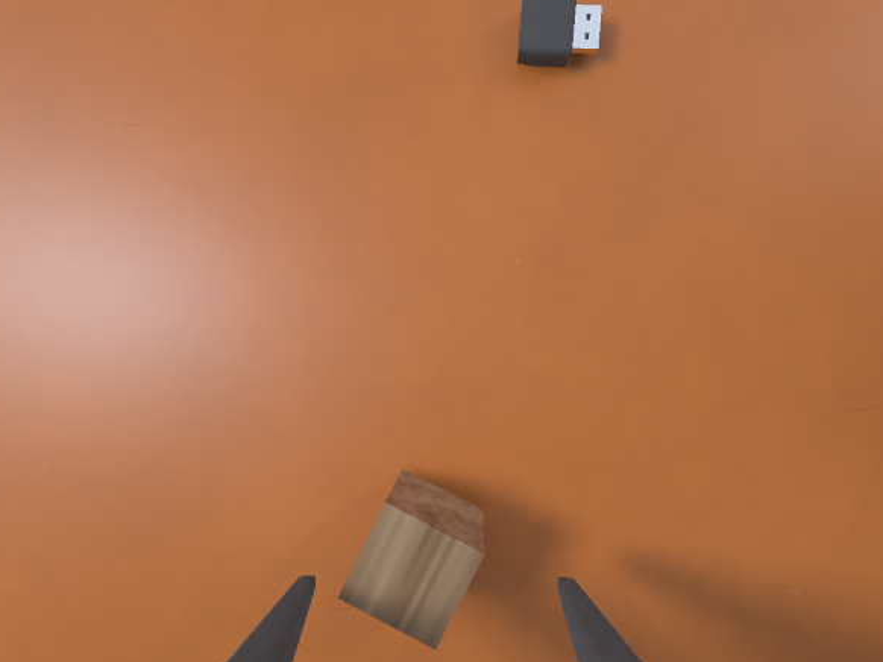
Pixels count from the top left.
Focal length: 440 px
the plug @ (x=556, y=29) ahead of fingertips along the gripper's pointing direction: 62 mm
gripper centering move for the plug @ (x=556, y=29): Right: 39 mm / up: 165 mm
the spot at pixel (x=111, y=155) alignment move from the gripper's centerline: Left: 123 mm / up: 129 mm
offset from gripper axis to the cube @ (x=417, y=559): Left: 6 mm / up: 10 mm
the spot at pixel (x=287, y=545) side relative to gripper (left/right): Left
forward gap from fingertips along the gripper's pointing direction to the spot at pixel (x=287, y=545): 30 mm
